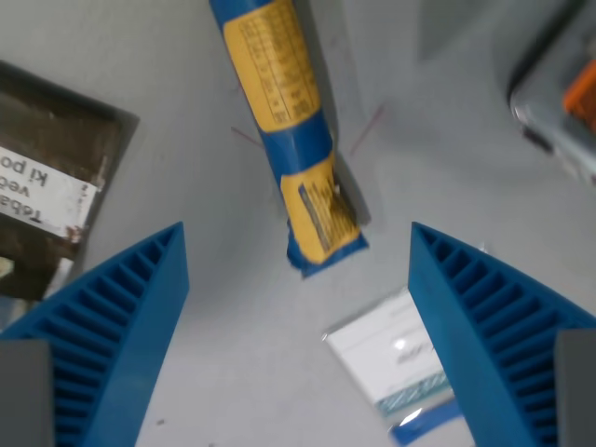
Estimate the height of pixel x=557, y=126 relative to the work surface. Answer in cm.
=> About 2.0 cm.
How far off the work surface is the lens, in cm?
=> About 28.1 cm.
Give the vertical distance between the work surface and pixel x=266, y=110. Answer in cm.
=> About 3.0 cm.
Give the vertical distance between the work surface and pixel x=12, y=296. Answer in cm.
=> About 1.5 cm.
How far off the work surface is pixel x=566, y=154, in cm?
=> About 1.8 cm.
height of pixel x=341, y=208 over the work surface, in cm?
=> About 2.6 cm.
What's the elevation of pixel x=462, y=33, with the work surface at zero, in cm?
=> About 0.0 cm.
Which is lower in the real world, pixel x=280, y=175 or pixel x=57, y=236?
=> Pixel x=57, y=236.
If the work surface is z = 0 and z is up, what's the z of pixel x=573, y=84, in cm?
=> About 2.1 cm.
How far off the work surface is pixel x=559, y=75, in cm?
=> About 1.8 cm.
